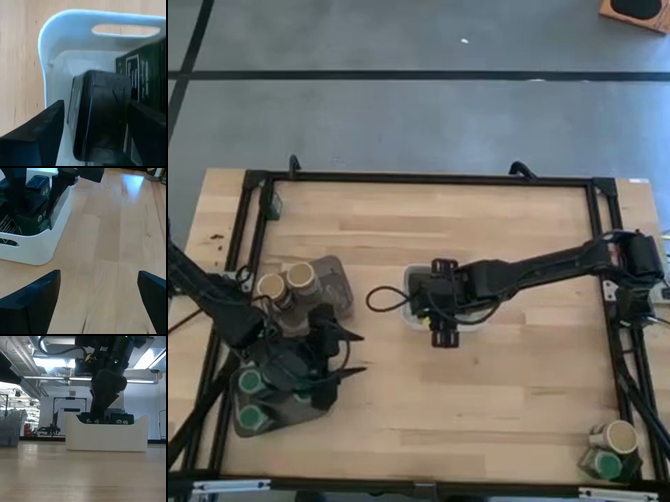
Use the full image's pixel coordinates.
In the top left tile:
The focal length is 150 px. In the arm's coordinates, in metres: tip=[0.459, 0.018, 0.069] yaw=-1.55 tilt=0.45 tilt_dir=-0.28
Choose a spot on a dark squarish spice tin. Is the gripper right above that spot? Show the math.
Dark squarish spice tin: at (100, 110)
Going straight down, the gripper lands at: (93, 108)
Gap right in the image: about 0.000 m
Gap up in the image: about 0.000 m
Image right, in the arm's axes = (cos(yaw), sin(yaw)) = (cos(-1.55), sin(-1.55)) = (0.021, -1.000)
Image up, in the arm's axes = (-sin(yaw), cos(yaw)) = (1.000, 0.021)
Move = gap right * image right + gap up * image up = 0.000 * (0.021, -1.000) + 0.000 * (1.000, 0.021) = (0.000, 0.000) m
Target = tip + move = (0.459, 0.018) + (0.000, 0.000) = (0.459, 0.018) m
Length of the move = sqrt(0.000^2 + 0.000^2) = 0.000 m
Lined up (within 0.02 m)? 0.000 < 0.02, so yes
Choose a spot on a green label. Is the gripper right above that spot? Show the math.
Green label: at (154, 76)
Going straight down, the gripper lands at: (93, 108)
Gap right in the image: about 0.045 m
Gap up in the image: about 0.024 m
Image right, in the arm's axes = (cos(yaw), sin(yaw)) = (cos(-1.55), sin(-1.55)) = (0.021, -1.000)
Image up, in the arm's axes = (-sin(yaw), cos(yaw)) = (1.000, 0.021)
Move = gap right * image right + gap up * image up = 0.045 * (0.021, -1.000) + 0.024 * (1.000, 0.021) = (0.025, -0.044) m
Target = tip + move = (0.459, 0.018) + (0.025, -0.044) = (0.484, -0.026) m
Length of the move = sqrt(0.025^2 + (-0.044)^2) = 0.051 m
Lined up (within 0.02 m)? 0.051 >= 0.02, so no
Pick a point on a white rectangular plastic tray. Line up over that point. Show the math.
White rectangular plastic tray: at (52, 32)
Going straight down, the gripper lands at: (93, 108)
Gap right in the image: about -0.030 m
Gap up in the image: about 0.055 m
Image right, in the arm's axes = (cos(yaw), sin(yaw)) = (cos(-1.55), sin(-1.55)) = (0.021, -1.000)
Image up, in the arm's axes = (-sin(yaw), cos(yaw)) = (1.000, 0.021)
Move = gap right * image right + gap up * image up = -0.030 * (0.021, -1.000) + 0.055 * (1.000, 0.021) = (0.054, 0.031) m
Target = tip + move = (0.459, 0.018) + (0.054, 0.031) = (0.513, 0.049) m
Length of the move = sqrt(0.054^2 + 0.031^2) = 0.062 m
Lined up to begin with (within 0.02 m)? 0.062 >= 0.02, so no
